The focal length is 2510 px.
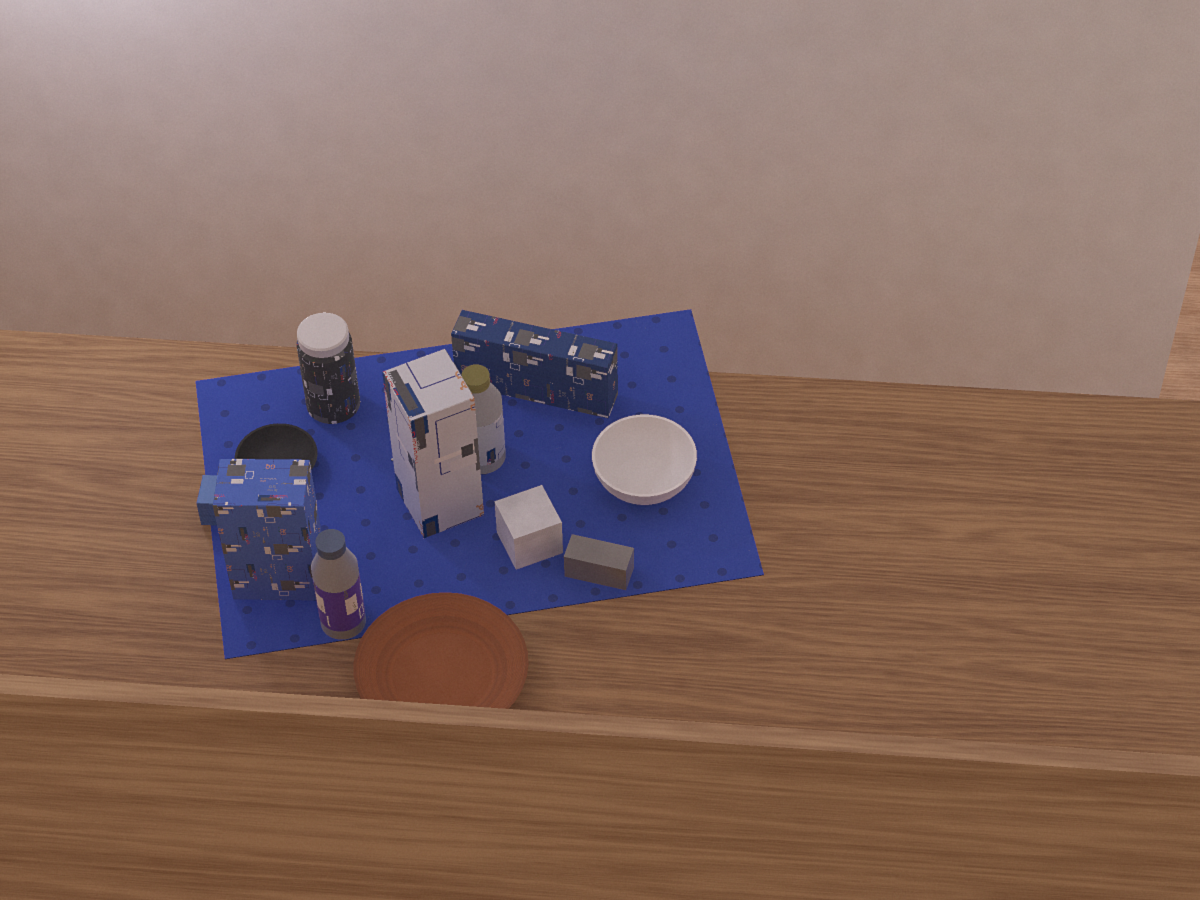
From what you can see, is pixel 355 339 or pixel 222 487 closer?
pixel 222 487

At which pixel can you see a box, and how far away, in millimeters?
(434,442), 2615 millimeters

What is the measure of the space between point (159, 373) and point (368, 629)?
46.0 cm

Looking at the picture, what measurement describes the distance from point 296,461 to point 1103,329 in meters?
1.18

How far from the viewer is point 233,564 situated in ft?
8.63

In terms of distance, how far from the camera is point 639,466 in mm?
2782

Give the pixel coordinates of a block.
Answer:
(599, 562)

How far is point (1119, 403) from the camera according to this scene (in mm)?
2836

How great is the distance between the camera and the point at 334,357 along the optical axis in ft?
9.00

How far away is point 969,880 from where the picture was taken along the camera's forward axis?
2.30 metres

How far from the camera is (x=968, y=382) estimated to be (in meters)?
3.35

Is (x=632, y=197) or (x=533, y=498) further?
(x=632, y=197)

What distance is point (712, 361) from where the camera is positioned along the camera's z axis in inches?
132.33

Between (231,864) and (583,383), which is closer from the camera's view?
(231,864)

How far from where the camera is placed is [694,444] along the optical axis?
9.017 feet

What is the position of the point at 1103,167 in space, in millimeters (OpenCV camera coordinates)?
(605, -339, 3019)

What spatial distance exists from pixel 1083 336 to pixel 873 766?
4.043ft

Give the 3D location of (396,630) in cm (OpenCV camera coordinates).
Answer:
(-21.4, 19.0, 263.8)

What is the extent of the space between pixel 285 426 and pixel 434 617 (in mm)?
311
